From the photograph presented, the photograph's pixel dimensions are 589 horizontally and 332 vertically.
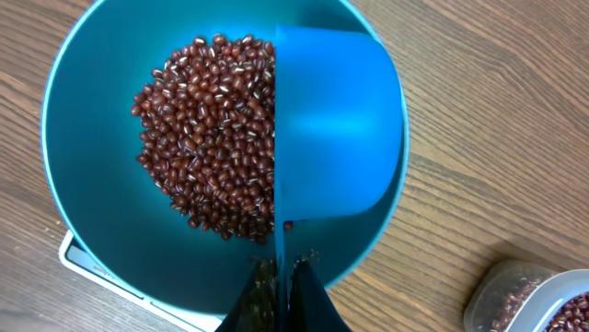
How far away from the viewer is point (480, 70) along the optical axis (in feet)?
0.796

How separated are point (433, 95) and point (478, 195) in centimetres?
9.4

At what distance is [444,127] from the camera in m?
0.246

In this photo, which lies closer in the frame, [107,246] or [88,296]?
[107,246]

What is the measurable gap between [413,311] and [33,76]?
1.188ft

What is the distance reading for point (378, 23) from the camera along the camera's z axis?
0.234 m

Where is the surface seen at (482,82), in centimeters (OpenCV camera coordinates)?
(15.7, -6.7, 24.4)

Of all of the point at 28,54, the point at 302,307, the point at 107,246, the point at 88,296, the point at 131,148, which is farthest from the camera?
the point at 88,296

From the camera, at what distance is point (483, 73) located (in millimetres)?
243

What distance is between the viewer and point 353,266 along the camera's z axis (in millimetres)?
144

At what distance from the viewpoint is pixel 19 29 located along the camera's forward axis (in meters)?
0.219

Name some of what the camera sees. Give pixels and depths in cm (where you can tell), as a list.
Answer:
- bowl [92,184]: 15.2 cm
- scoop [336,129]
- beans [207,138]: 17.9 cm

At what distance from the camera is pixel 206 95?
17.6cm

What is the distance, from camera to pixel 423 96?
0.794ft

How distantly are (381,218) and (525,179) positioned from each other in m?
0.193

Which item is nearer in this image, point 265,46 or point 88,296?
point 265,46

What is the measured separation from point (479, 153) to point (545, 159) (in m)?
0.059

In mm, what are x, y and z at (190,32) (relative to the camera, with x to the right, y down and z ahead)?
(-59, -76, 171)
